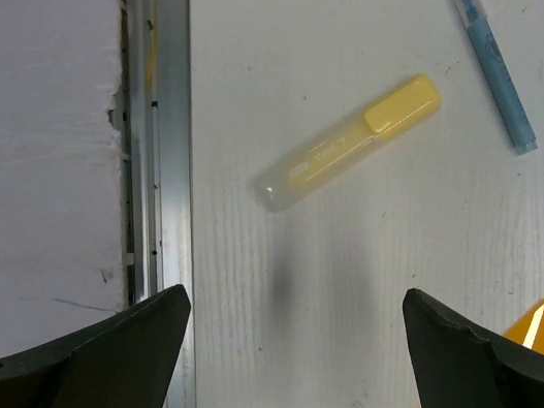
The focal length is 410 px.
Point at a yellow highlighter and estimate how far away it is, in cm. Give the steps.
Location: (348, 142)
Edges: (262, 196), (434, 85)
Size in the image = √((434 − 262)² + (196 − 85)²) = 205 px
Real size ≈ 11.7 cm
Distance from the camera = focal length × real size / size in the image = 410 × 11.7 / 205 = 23.4 cm
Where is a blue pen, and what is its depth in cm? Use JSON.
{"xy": [496, 68], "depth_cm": 23.0}
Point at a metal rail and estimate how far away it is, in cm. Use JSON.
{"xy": [158, 204], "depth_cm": 25.6}
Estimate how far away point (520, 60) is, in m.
0.237
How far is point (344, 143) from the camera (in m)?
0.230
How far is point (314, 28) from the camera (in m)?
0.242
